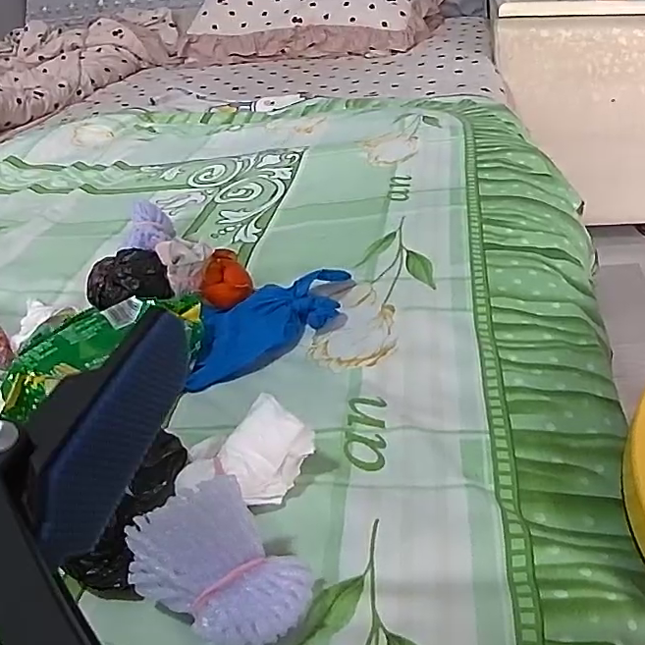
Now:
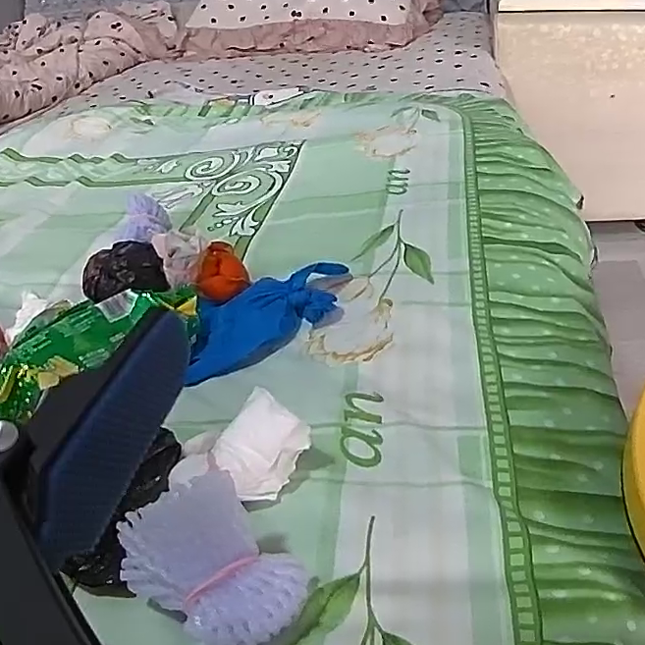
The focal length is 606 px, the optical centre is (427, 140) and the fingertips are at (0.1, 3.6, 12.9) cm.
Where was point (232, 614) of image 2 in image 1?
[240, 615]
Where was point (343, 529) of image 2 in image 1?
[347, 532]
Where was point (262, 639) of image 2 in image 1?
[269, 640]
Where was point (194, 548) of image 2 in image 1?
[204, 550]
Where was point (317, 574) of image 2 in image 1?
[323, 576]
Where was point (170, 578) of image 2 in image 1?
[179, 581]
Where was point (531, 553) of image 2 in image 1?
[533, 554]
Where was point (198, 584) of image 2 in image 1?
[208, 586]
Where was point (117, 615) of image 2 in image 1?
[124, 617]
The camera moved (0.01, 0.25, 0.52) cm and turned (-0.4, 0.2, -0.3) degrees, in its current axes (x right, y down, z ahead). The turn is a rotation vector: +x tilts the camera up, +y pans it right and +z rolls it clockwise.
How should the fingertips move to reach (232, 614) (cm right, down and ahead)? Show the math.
In image 1: (240, 615)
Lens distortion: too large to triangulate
Depth ≈ 17.8 cm
Right of the camera ≈ -7.9 cm
Down from the camera ≈ 19.1 cm
Offset = (right, down, depth) − fingertips = (-7.9, 19.1, 17.8) − (0.1, 3.6, 12.9) = (-8.0, 15.5, 4.9) cm
Between the fingers? no
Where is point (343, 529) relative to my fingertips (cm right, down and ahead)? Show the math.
In image 1: (347, 532)
Lens distortion: too large to triangulate
Depth ≈ 24.8 cm
Right of the camera ≈ -4.1 cm
Down from the camera ≈ 18.9 cm
Offset = (right, down, depth) − fingertips = (-4.1, 18.9, 24.8) − (0.1, 3.6, 12.9) = (-4.2, 15.3, 11.9) cm
Between the fingers? no
